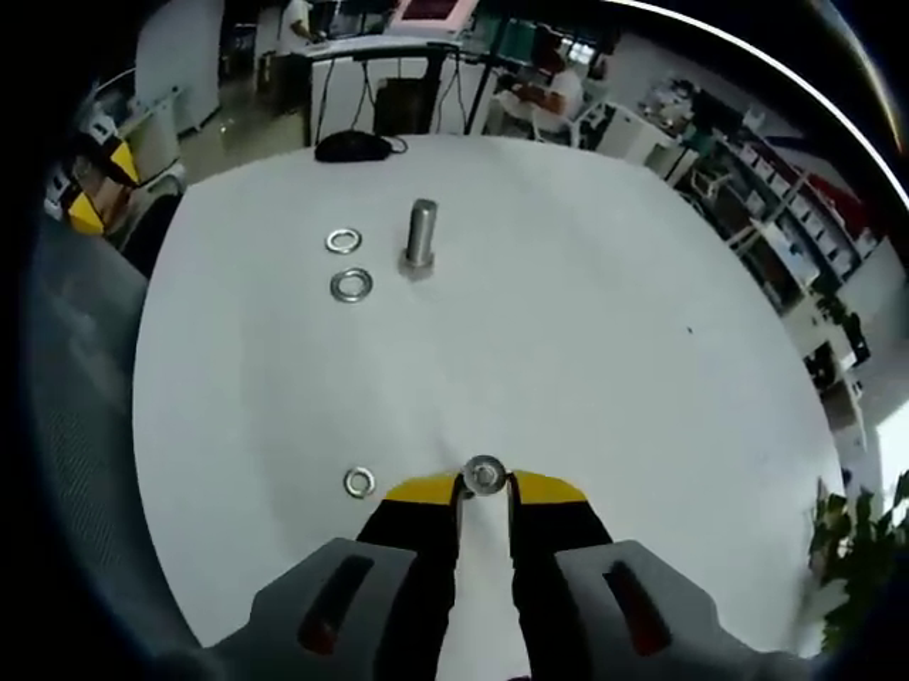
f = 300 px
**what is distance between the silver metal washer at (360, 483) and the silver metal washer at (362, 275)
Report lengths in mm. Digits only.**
164

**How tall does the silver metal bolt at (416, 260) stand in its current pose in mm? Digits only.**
68

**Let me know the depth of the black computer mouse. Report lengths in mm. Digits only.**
324

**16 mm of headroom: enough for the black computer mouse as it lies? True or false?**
false

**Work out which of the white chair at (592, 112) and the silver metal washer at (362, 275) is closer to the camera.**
silver metal washer

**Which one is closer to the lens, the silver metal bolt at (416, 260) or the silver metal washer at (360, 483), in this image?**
silver metal washer

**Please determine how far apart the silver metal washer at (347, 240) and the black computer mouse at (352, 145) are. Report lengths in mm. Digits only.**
189

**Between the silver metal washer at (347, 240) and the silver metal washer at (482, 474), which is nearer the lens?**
silver metal washer at (482, 474)

